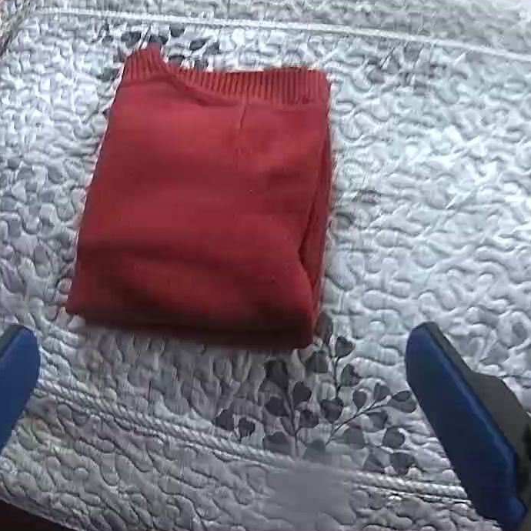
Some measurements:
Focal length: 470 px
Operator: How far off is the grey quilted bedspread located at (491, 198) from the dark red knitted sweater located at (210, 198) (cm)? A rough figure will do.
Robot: 30
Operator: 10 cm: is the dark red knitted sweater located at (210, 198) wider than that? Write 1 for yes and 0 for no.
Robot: 1
